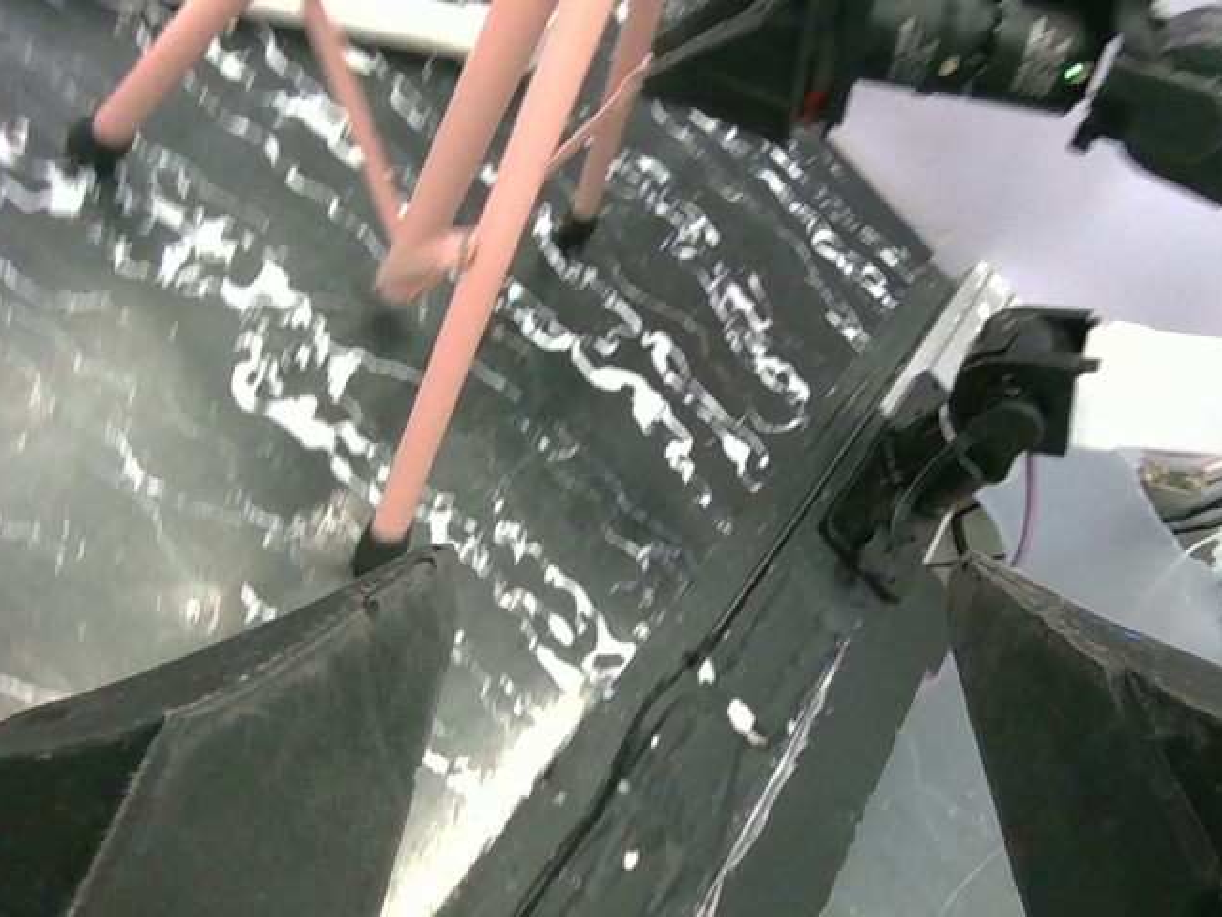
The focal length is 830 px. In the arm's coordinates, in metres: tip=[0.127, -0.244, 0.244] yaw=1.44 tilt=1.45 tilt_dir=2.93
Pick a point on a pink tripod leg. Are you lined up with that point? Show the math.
Pink tripod leg: at (476, 297)
Spot straight below the gripper: (375, 777)
Offset right in the picture ≈ -0.027 m, after correcting for the viewing angle (in raw pixels, the point is right of the landing spot)
Offset up in the picture ≈ 0.123 m
Picture right, in the arm's axes = (cos(yaw), sin(yaw)) = (cos(1.44), sin(1.44)) = (0.130, 0.991)
Picture up, in the arm's axes = (-sin(yaw), cos(yaw)) = (-0.991, 0.130)
Move = offset right · picture right + offset up · picture up = -0.027 · (0.130, 0.991) + 0.123 · (-0.991, 0.130) = (-0.125, -0.011) m
Target = tip + move = (0.127, -0.244) + (-0.125, -0.011) = (0.002, -0.255) m
Distance to move = √((-0.125)² + (-0.011)²) = 0.125 m
Lined up (within 0.02 m)? 0.125 ≥ 0.02, so no
